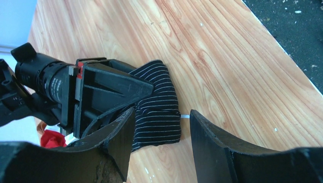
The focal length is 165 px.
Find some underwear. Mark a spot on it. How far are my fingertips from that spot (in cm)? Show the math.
Where the fingertips would meet: pixel (162, 112), depth ≈ 14.9 cm
Underwear: pixel (162, 101), depth ≈ 18.5 cm
Ahead = object depth − fingertip depth = 18.5 − 14.9 = 3.6 cm
Right of the fingertips ≈ -0.1 cm
Down from the fingertips ≈ -0.8 cm
Total distance = √(ahead² + right² + down²) = √(3.6² + (-0.1)² + (-0.8)²) = 3.7 cm
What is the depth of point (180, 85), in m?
0.189
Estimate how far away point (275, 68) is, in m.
0.131
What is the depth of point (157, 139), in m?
0.184
